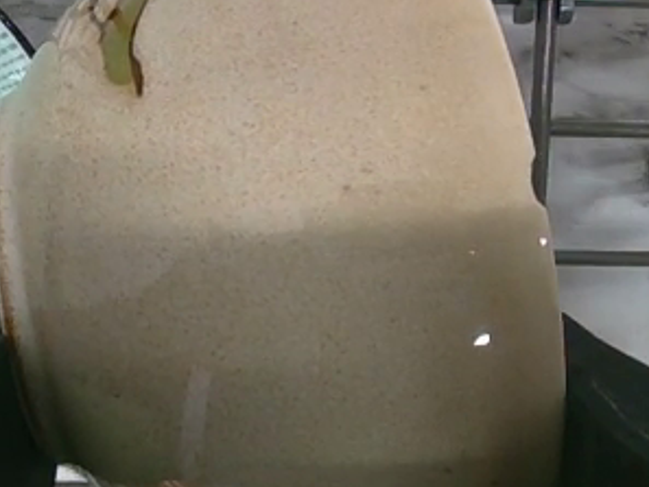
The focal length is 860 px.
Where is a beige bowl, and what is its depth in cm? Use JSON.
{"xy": [267, 226], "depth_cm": 9.7}
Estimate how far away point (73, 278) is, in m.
0.102
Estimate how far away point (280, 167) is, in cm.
9.8
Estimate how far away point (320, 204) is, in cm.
9.7
